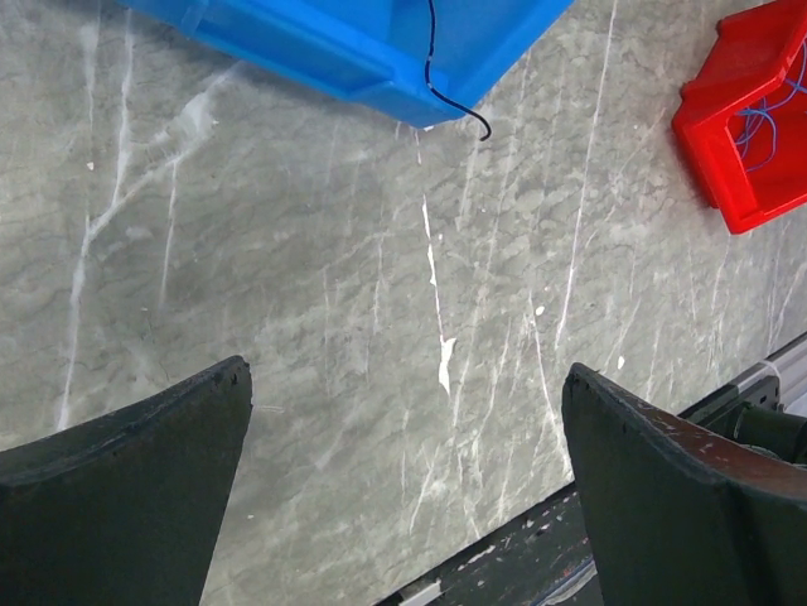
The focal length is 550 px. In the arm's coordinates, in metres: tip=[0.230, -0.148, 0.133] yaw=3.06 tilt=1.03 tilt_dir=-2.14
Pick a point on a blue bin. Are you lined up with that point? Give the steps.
Blue bin: pixel (342, 44)
Where the gripper would land if lowered vertically: (248, 337)
Gap right in the picture ≈ 0.013 m
Gap up in the picture ≈ 0.112 m
Picture right, in the arm's axes = (cos(yaw), sin(yaw)) = (cos(3.06), sin(3.06)) = (-0.997, 0.082)
Picture up, in the arm's axes = (-sin(yaw), cos(yaw)) = (-0.082, -0.997)
Move = gap right · picture right + gap up · picture up = 0.013 · (-0.997, 0.082) + 0.112 · (-0.082, -0.997) = (-0.022, -0.111) m
New position = tip + move = (0.230, -0.148) + (-0.022, -0.111) = (0.208, -0.259) m
Length of the move = √((-0.022)² + (-0.111)²) = 0.113 m
Lined up (within 0.02 m)? 0.113 ≥ 0.02, so no
